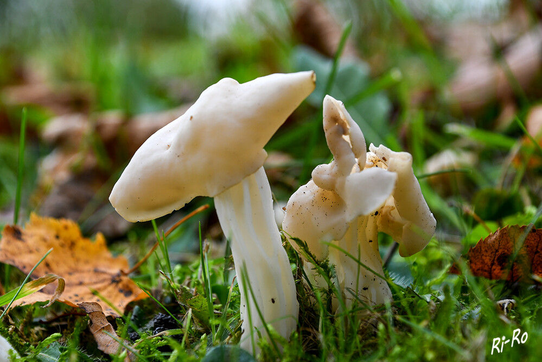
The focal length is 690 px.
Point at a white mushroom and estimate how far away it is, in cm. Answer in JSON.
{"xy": [231, 182], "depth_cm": 18.5}
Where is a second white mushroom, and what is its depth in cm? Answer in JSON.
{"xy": [357, 208], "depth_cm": 19.1}
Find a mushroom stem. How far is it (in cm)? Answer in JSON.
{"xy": [258, 258], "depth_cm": 20.2}
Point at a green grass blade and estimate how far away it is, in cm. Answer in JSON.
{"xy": [206, 282], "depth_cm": 21.0}
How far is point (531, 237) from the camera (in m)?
0.21
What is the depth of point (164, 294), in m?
0.25
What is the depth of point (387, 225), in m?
0.22
